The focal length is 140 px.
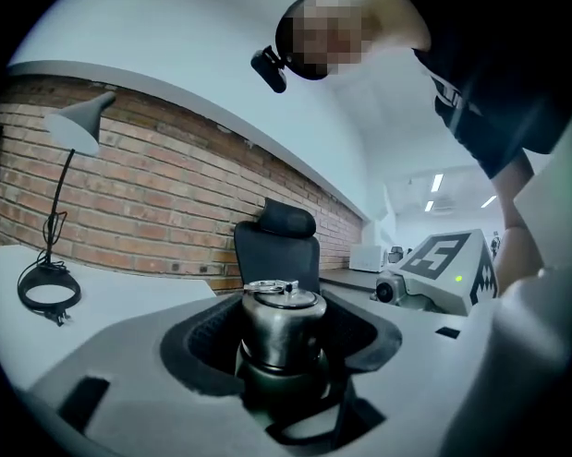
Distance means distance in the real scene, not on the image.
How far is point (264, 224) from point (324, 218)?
28.85 inches

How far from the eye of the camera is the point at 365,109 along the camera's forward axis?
1630 mm

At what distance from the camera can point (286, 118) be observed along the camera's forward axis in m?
0.677

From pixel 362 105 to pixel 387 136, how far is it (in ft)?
2.392

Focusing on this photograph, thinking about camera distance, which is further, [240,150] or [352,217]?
[352,217]

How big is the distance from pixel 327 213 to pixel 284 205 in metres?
0.659

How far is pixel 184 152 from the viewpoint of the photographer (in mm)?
445

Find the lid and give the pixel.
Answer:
(296,298)

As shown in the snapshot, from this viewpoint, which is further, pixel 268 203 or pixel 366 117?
pixel 366 117

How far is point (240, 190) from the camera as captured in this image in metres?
0.634

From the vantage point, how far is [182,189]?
1.476ft

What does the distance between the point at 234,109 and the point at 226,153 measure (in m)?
0.205

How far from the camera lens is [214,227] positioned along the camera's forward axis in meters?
0.541

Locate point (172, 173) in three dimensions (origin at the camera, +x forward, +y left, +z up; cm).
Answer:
(41.9, 43.4, 20.9)

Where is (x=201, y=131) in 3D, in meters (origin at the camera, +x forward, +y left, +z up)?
(0.489, 0.380, 0.435)

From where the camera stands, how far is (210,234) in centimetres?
52.7

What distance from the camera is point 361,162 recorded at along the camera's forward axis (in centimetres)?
179.3

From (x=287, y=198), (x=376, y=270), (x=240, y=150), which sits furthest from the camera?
(x=376, y=270)
